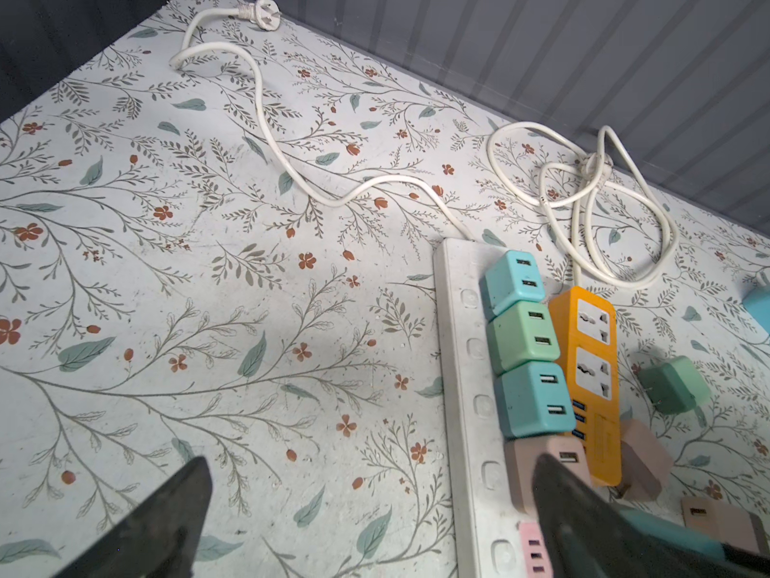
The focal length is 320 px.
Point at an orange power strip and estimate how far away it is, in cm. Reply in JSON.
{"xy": [580, 311], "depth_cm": 30.3}
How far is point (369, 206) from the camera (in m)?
0.339
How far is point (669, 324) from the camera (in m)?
0.369
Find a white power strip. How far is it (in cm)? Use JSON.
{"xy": [491, 555], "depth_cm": 20.0}
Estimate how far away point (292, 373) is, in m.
0.248
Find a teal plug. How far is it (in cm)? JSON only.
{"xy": [532, 392], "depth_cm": 20.8}
